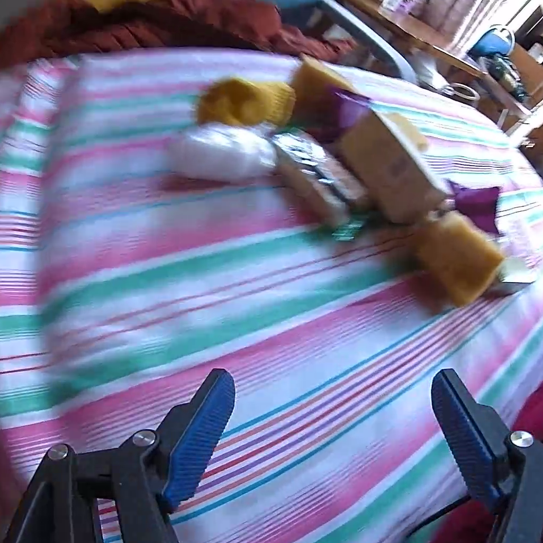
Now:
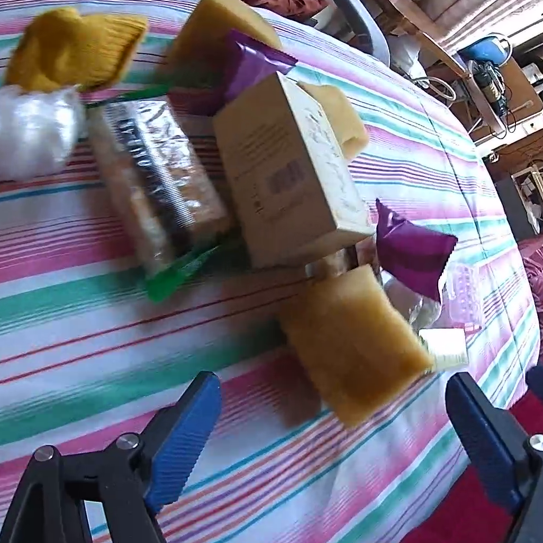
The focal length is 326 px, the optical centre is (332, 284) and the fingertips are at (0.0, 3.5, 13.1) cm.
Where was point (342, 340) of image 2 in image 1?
[451, 250]
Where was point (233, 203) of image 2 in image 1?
[368, 187]
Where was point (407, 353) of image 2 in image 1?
[489, 252]
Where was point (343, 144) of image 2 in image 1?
[417, 148]
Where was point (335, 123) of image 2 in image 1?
[409, 136]
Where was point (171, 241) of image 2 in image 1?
[345, 207]
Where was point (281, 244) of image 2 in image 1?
[404, 205]
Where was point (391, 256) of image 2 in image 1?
[465, 209]
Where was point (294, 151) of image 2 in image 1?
[398, 152]
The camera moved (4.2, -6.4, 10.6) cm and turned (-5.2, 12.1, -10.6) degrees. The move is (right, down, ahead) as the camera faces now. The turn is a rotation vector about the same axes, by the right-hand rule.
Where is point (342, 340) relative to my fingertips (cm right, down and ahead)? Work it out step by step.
Same point in image 1: (451, 250)
Lens distortion: small
With the camera's turn undone = (451, 250) rotated by (5.2, -12.1, 10.6) degrees = (385, 238)
Disparity in y = 238 - 340 = -102 px
Pixels from centre = 238 - 284 = -46 px
Depth = (focal length × move down - pixels from centre × move ahead) / disparity = (326 × (-6.4) - (-46) × 10.6) / (-102) = (-2086.4 - (-487.6)) / (-102) = -1598.8 / (-102) = 15.7 cm
Right of the camera = (x - centre x) × depth / focal length = (342 - 332) × 15.7 / 326 = 0.5 cm
Down from the camera = (y - centre y) × depth / focal length = (340 - 284) × 15.7 / 326 = 2.7 cm
From the fingertips = (right, down, depth) - fingertips = (0.5, 2.7, 15.7) - (0.0, 3.5, 13.1) = (0.5, -0.8, 2.6) cm
Between the fingers? no
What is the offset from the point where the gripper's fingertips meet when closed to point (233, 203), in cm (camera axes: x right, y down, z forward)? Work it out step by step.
Same point in image 1: (368, 187)
Lens distortion: too large to triangulate
Depth by eye ≈ 16.1 cm
Right of the camera ≈ -5.2 cm
Down from the camera ≈ -4.2 cm
From the fingertips = (right, down, depth) - fingertips = (-5.2, -4.2, 16.1) - (0.0, 3.5, 13.1) = (-5.2, -7.7, 3.0) cm
Between the fingers? no
